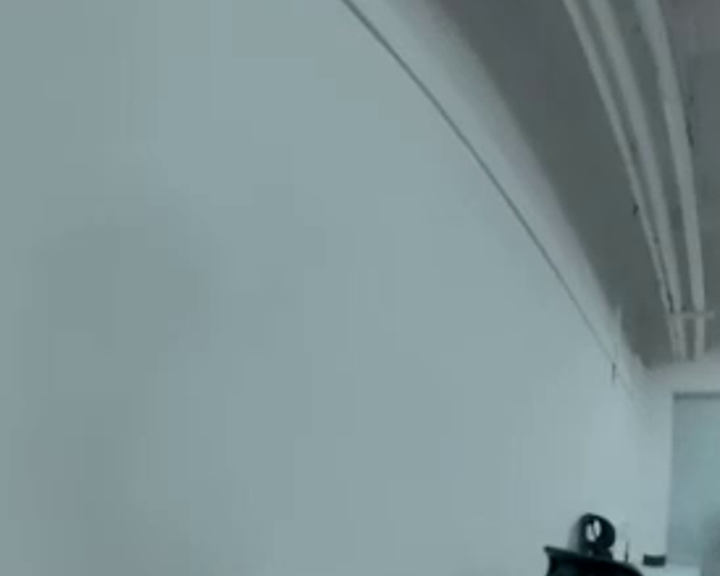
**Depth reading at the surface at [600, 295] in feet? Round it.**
about 8 feet

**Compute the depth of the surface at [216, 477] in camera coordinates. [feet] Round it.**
about 2 feet

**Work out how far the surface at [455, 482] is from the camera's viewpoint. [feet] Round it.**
about 3 feet

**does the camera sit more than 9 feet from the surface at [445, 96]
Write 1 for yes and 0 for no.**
0

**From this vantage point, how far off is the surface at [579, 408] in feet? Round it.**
about 6 feet

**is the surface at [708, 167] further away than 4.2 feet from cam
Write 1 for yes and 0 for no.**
1

